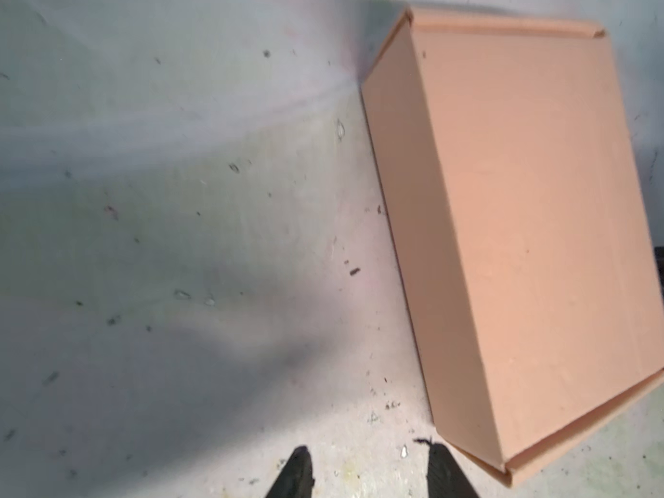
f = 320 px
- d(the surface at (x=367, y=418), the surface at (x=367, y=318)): 0.039 metres
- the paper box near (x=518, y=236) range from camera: 0.113 metres
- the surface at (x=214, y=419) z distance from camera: 0.120 metres
